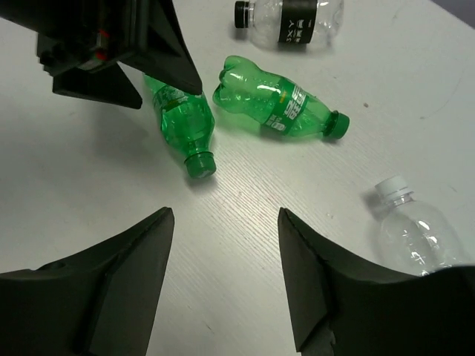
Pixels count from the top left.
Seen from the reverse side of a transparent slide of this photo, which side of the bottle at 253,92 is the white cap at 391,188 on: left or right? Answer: left
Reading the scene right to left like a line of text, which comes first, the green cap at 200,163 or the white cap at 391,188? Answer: the white cap
